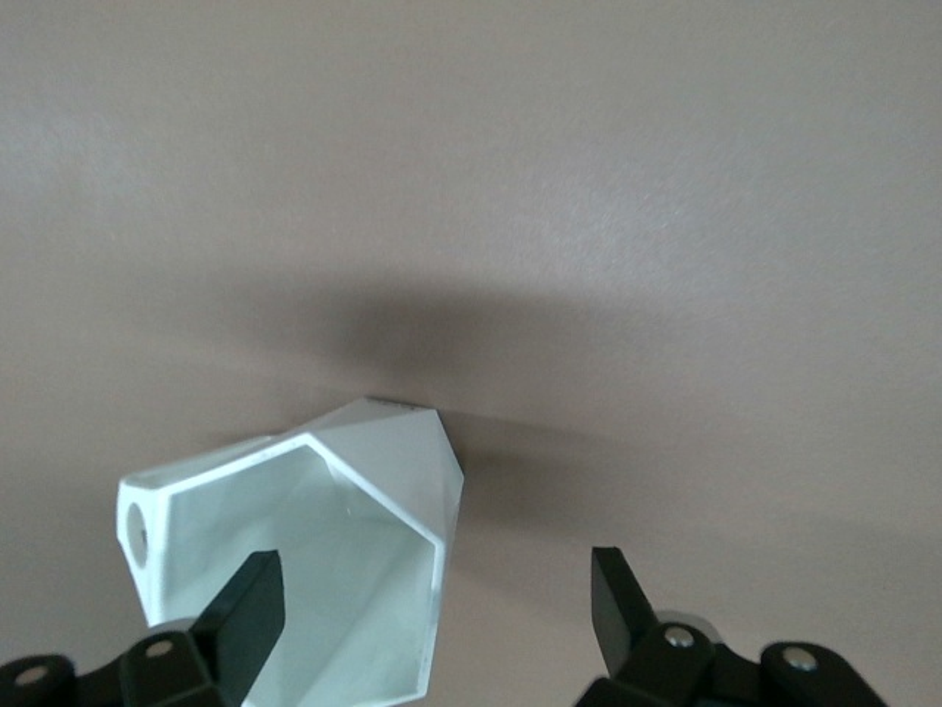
Check whether the end effector's approach axis comes within 40 mm of the cup at (295, 558). Return a boolean.
False
Work out how far the cup at (295, 558) is from the camera's viewpoint. Answer in mm. Tell me briefly.
About 195 mm from the camera.
